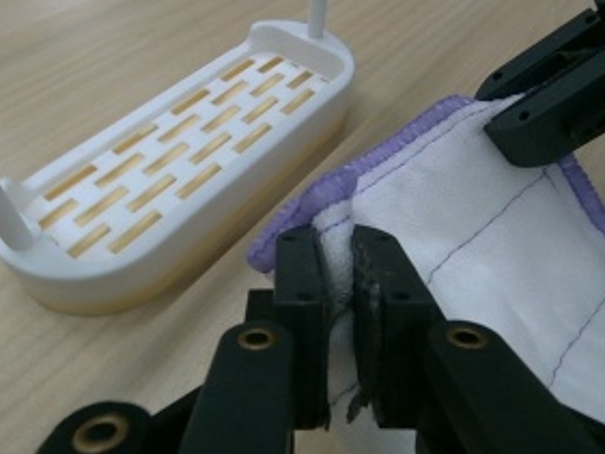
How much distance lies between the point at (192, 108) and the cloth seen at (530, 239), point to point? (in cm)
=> 14.2 centimeters
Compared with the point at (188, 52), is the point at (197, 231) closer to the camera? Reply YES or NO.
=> YES
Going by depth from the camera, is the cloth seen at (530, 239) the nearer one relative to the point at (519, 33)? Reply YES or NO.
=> YES
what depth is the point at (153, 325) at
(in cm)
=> 15.3 centimeters
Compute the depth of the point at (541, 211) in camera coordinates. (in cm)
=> 14.8 centimeters
